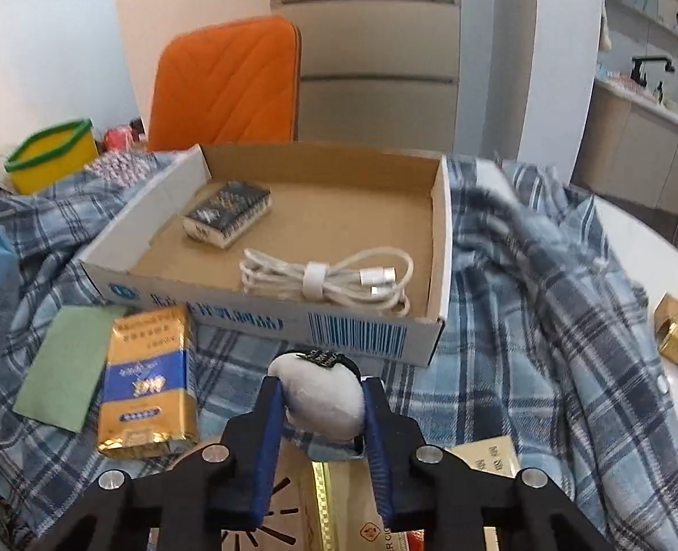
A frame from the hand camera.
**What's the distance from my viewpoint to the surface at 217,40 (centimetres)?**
~43.4 cm

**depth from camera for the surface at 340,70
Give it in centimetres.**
~86.8 cm

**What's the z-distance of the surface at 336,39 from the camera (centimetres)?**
~80.6 cm

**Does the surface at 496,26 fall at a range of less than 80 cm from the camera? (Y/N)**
N

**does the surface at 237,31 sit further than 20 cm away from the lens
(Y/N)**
Y

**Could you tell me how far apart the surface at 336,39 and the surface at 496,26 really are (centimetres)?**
~76.4 cm

